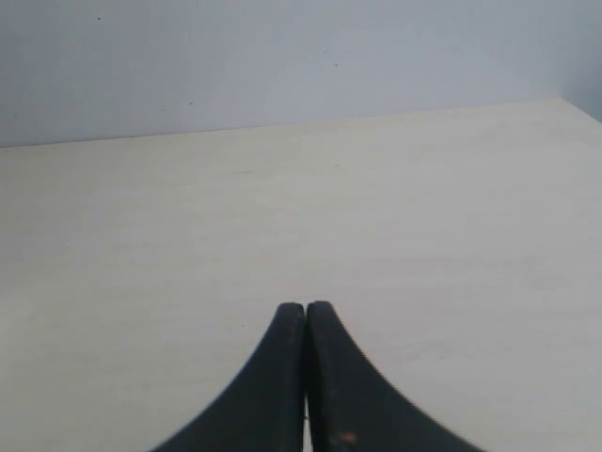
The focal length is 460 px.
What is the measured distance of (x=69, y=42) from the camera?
59.9 cm

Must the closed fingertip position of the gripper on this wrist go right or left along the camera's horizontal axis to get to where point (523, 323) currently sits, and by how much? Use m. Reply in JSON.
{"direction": "right", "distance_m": 0.162}

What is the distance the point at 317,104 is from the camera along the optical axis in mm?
660

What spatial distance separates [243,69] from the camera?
62.7 cm

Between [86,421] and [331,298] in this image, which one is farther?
[331,298]

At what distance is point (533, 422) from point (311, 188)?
0.310 meters

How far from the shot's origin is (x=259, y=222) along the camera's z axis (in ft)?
1.550

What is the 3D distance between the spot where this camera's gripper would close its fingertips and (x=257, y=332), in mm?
242

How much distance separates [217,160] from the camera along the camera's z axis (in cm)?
59.6

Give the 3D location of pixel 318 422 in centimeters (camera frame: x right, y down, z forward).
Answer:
(0.3, 3.9, 8.4)

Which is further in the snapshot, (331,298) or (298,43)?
(298,43)

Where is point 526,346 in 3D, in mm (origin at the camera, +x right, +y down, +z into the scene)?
(157, 96, 325)

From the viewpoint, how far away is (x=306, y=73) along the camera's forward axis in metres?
0.634

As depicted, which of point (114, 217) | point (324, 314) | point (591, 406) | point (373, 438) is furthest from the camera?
point (114, 217)

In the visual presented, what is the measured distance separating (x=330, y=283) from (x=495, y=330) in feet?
0.422

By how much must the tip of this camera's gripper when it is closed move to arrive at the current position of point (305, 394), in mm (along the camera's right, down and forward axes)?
(0, 7, -19)

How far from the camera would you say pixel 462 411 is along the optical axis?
28.8 centimetres

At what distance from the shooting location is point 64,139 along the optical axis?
26.66 inches

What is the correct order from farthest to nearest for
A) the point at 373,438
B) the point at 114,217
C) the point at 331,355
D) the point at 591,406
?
the point at 114,217
the point at 591,406
the point at 331,355
the point at 373,438

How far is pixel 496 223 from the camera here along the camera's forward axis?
442 millimetres

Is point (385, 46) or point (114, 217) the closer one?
point (114, 217)

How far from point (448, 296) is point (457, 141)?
0.283 metres

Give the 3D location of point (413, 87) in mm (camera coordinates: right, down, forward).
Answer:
(160, -168, 653)

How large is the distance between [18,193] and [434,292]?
48.9 centimetres

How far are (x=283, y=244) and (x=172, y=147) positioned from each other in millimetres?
281

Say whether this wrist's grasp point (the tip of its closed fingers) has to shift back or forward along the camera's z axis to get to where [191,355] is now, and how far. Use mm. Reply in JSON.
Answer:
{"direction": "forward", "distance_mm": 219}

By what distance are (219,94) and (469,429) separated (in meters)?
0.514
